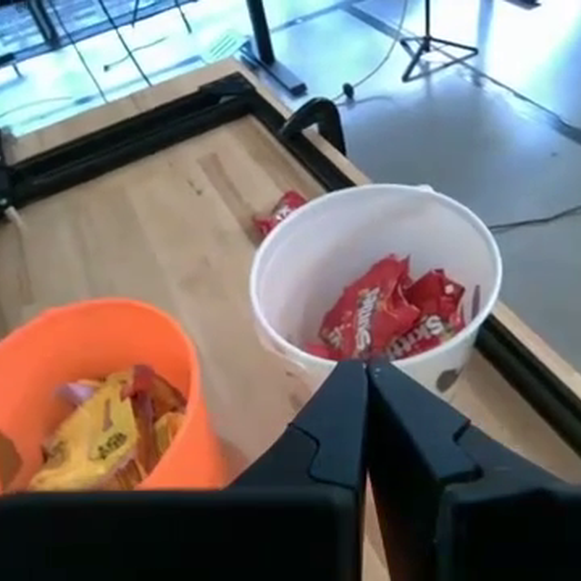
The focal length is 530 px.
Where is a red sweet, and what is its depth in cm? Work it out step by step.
Location: (372, 315)
Opposite edges: (332, 351), (403, 285)
Size in the image = sqrt((403 - 332)^2 + (351 - 285)^2) = 97 px
Actual size ≈ 6.3 cm
Distance from the camera = focal length * actual size / size in the image = 530 * 6.3 / 97 = 34.4 cm
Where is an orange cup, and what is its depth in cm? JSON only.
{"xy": [92, 338], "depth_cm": 33.4}
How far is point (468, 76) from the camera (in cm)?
233.7
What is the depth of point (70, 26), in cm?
323.5
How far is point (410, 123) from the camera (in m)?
2.168
